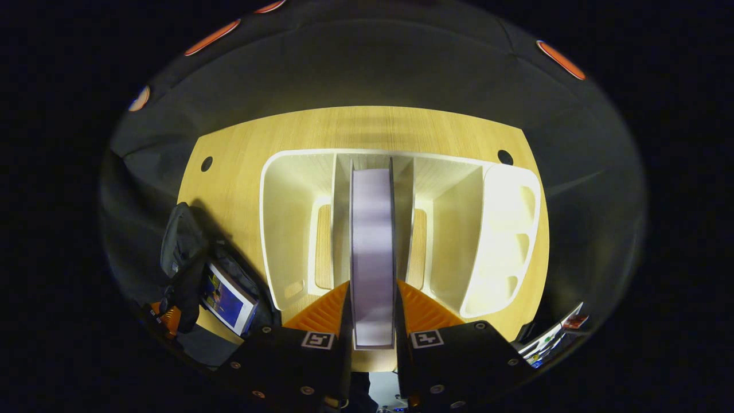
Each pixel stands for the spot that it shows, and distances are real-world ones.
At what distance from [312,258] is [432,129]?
15.99 inches

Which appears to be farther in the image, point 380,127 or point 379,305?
point 380,127

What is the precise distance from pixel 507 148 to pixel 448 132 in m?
0.181

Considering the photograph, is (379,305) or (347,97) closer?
(379,305)

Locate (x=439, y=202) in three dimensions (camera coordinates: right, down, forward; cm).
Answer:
(12.4, -1.8, 30.4)

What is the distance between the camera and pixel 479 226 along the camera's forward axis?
180mm

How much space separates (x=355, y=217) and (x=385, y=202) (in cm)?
2.7

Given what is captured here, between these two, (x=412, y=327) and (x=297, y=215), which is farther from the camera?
(x=297, y=215)

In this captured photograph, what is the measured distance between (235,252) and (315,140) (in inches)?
13.43

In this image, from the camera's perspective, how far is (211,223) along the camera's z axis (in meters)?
0.356

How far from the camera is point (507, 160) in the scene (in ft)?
1.149

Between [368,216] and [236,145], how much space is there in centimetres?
49.6

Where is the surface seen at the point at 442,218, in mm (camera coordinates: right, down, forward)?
(125, 12, 292)

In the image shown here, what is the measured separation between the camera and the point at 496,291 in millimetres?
183

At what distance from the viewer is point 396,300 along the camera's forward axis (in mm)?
115

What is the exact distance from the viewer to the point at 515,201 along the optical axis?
181 mm

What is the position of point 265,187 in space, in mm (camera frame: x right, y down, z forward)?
(-115, -30, 184)

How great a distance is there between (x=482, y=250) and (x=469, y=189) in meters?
0.085

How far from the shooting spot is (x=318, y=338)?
0.064 meters

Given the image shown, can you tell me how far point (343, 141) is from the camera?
0.369m

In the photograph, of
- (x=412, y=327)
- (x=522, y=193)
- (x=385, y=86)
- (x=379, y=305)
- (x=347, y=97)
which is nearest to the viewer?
(x=412, y=327)

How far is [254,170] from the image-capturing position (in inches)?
14.84

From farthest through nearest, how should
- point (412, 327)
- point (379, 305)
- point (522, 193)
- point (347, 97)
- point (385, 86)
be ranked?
point (347, 97) > point (385, 86) > point (522, 193) > point (379, 305) > point (412, 327)
